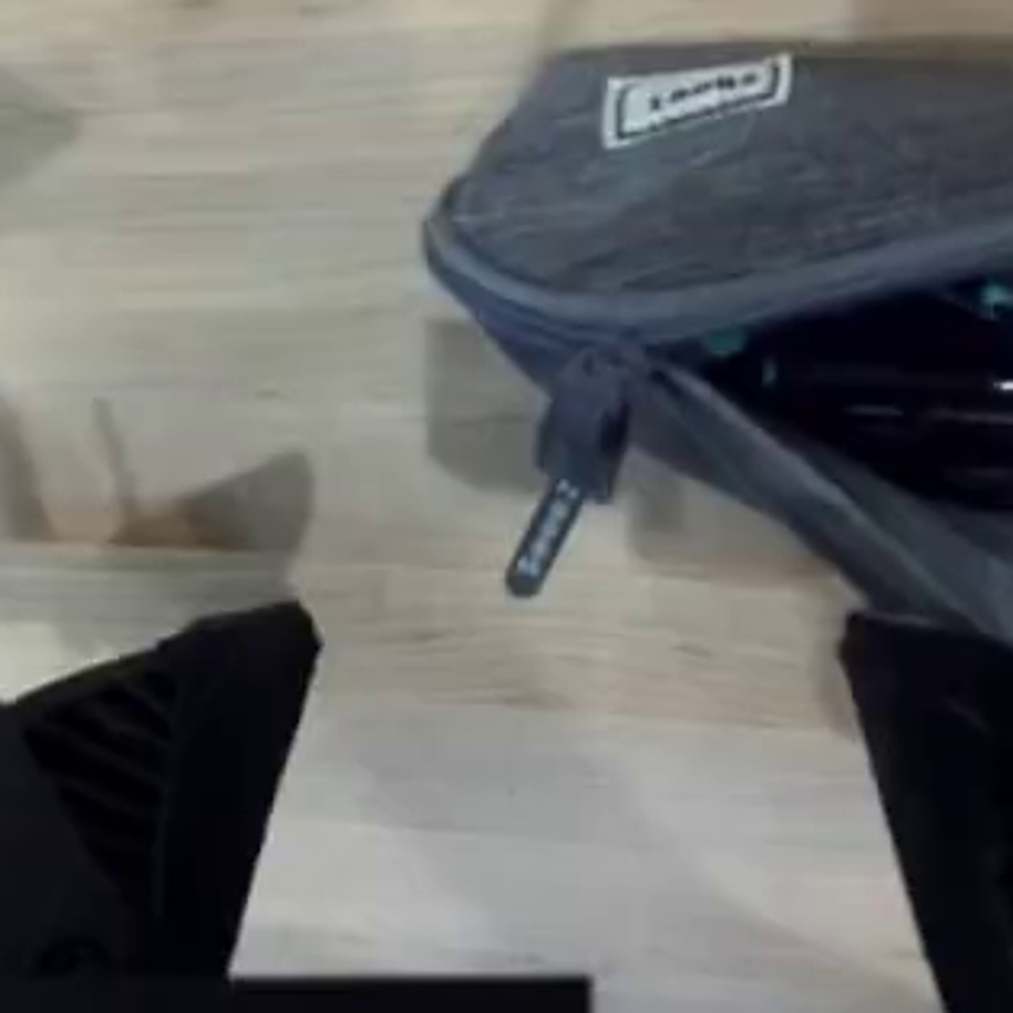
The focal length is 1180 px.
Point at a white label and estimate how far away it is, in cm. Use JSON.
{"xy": [673, 101], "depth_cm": 22.8}
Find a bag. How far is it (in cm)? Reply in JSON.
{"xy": [709, 188], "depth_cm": 20.9}
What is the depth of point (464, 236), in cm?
22.4
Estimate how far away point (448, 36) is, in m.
0.277
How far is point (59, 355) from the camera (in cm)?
33.2
